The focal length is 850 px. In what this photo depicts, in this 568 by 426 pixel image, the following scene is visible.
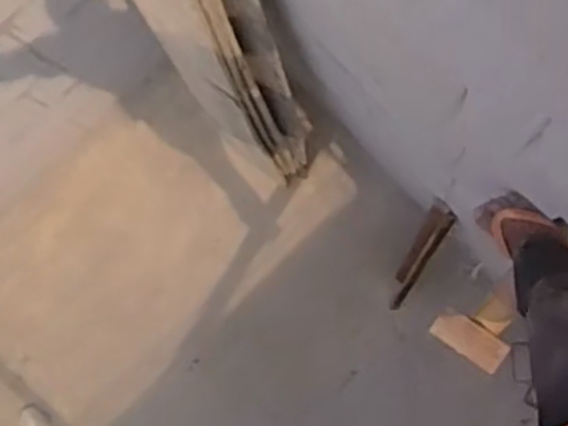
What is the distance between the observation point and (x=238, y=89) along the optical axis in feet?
7.483

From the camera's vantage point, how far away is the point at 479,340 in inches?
56.71

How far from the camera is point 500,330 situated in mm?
1457

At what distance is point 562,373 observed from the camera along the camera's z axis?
844 mm

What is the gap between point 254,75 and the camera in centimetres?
232.7

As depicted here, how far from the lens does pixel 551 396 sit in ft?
2.765

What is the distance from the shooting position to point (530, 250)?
1.350 m
